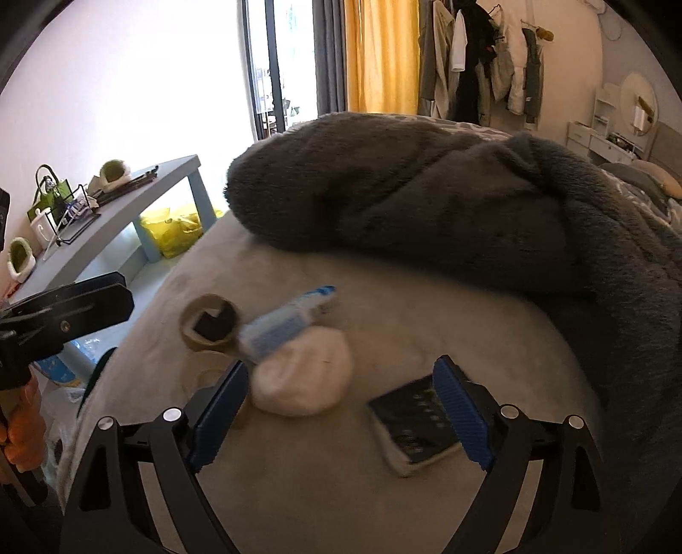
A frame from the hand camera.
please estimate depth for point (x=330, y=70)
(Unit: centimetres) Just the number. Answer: 128.5
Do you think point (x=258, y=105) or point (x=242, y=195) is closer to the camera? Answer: point (x=242, y=195)
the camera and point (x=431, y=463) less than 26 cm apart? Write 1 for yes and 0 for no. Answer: 1
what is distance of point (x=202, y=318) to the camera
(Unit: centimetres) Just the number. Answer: 18.3
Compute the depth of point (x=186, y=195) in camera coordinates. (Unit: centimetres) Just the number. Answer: 113.7
